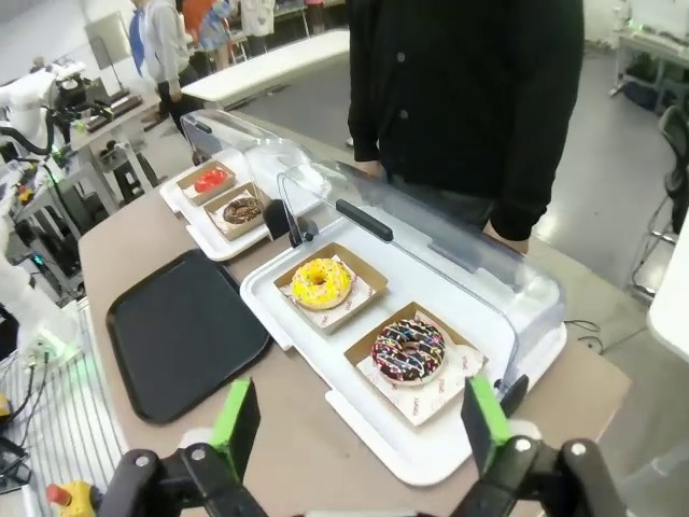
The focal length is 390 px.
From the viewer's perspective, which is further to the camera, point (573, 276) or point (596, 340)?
point (573, 276)

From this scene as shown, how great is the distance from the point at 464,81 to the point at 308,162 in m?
0.272

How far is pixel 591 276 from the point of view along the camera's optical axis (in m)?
1.496

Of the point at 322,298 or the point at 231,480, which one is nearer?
the point at 231,480

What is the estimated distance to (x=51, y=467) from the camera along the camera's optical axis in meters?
0.589

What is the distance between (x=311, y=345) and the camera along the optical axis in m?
0.553

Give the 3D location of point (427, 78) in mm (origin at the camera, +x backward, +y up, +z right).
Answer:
(-534, 287, 126)

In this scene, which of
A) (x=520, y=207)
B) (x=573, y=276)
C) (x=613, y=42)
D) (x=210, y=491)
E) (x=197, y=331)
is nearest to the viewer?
(x=210, y=491)

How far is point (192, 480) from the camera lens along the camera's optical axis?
8.7 centimetres

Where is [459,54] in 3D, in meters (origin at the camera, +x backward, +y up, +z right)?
(-0.476, 0.300, 0.161)

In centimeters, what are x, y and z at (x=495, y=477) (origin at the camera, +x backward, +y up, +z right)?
(-8.2, -5.2, 3.7)

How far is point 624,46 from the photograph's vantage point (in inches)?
104.46

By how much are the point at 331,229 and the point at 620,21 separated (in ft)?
13.957

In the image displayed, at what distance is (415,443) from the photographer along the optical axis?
42.4 centimetres

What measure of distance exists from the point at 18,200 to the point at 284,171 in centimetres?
234.7

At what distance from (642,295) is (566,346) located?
52.53 inches

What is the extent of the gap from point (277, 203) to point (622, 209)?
6.482ft

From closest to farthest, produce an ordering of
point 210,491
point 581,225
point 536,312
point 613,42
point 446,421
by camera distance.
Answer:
point 210,491 → point 536,312 → point 446,421 → point 581,225 → point 613,42

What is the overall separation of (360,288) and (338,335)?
0.091 m

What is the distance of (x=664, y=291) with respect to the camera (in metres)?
0.489

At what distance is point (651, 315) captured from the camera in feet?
1.538

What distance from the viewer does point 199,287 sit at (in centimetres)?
70.3

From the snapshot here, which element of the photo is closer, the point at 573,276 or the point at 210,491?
the point at 210,491
